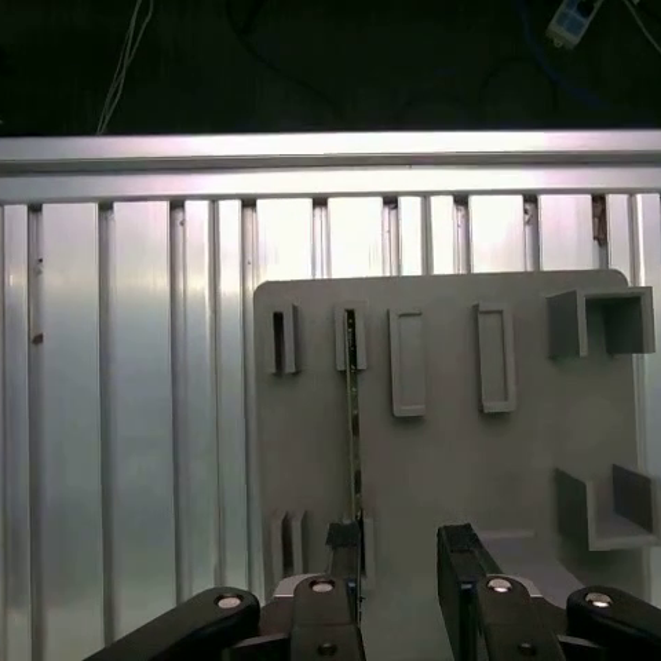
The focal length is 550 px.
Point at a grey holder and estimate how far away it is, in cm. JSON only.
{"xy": [613, 512], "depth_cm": 29.0}
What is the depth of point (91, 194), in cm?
30.1
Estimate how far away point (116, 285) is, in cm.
30.1
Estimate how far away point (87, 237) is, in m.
0.302
